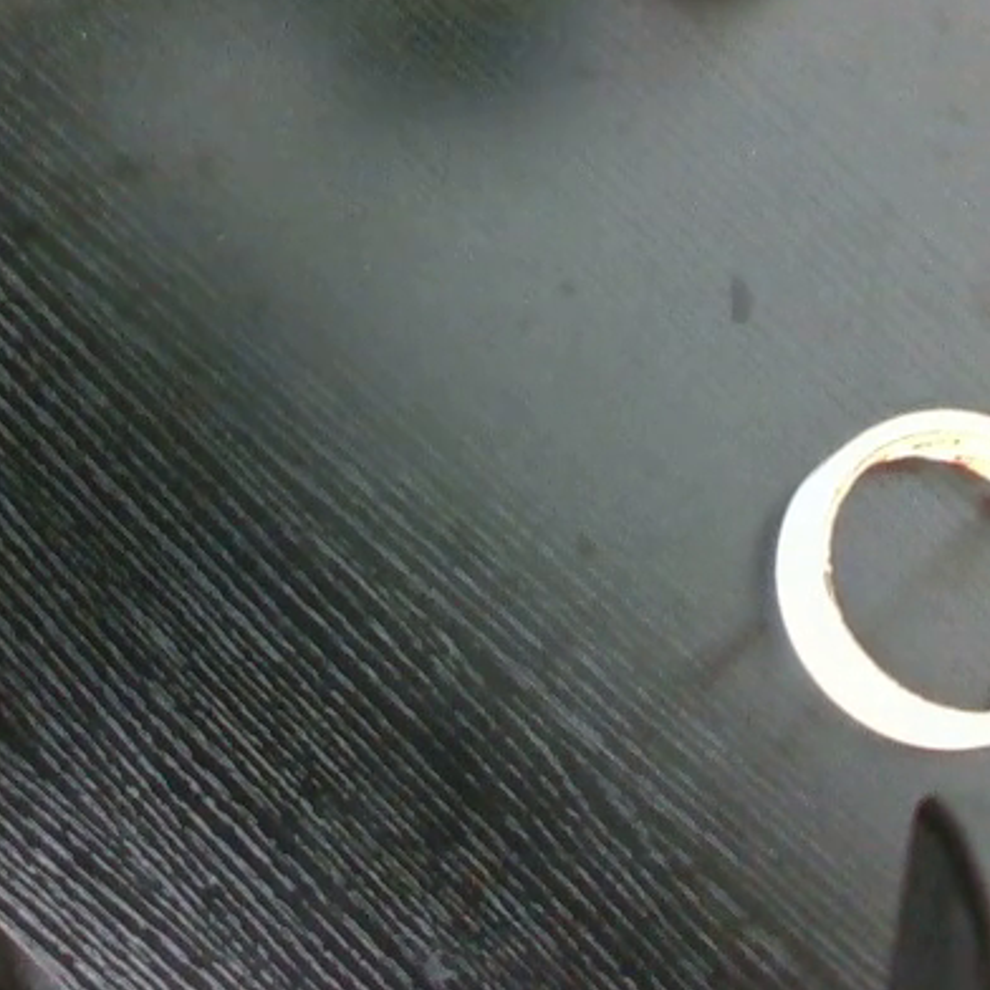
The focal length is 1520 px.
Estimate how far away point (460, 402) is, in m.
0.42
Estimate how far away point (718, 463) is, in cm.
42.5
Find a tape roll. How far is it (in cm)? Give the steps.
Location: (953, 582)
Opposite edges: (950, 410), (950, 748)
Span in the image = 748 - 410 = 338 px
Physical span ~ 9.2 cm
Distance from the camera = focal length * physical span / span in the image = 1520 * 9.2 / 338 = 41.4 cm
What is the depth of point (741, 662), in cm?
41.2
